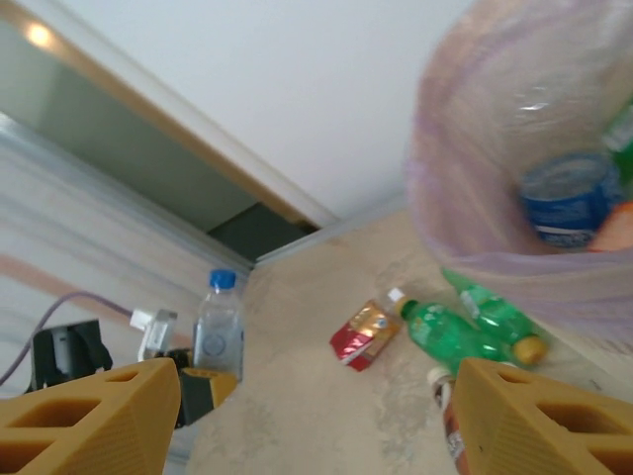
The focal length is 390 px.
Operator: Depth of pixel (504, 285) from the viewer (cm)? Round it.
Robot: approximately 15 cm
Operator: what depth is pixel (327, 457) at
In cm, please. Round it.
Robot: approximately 54 cm
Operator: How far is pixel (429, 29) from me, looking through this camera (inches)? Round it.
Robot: approximately 22 in
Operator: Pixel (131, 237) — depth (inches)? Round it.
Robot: approximately 36 in
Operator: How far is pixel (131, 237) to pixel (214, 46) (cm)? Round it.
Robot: approximately 50 cm
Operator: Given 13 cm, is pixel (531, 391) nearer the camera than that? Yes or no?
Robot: yes
